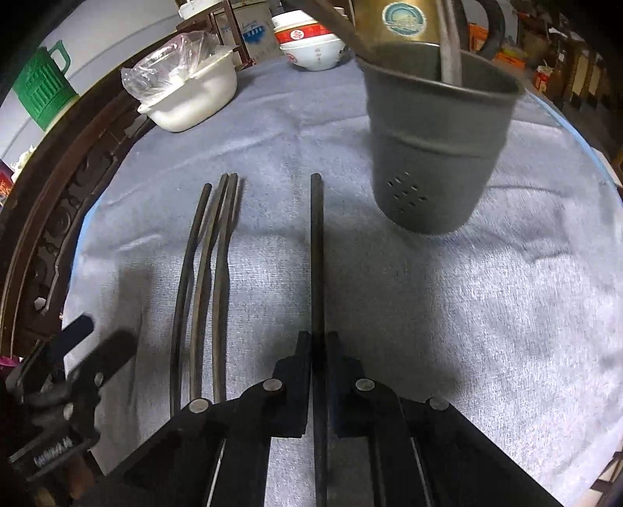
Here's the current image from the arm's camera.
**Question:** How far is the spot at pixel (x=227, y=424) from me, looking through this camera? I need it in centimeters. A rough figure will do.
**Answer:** It's about 6 cm away.

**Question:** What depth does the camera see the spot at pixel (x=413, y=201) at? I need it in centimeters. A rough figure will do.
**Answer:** Around 12 cm.

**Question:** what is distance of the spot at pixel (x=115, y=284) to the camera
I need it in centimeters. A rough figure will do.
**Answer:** Looks like 19 cm.

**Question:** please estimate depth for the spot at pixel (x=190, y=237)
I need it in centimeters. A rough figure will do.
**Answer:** 18 cm.

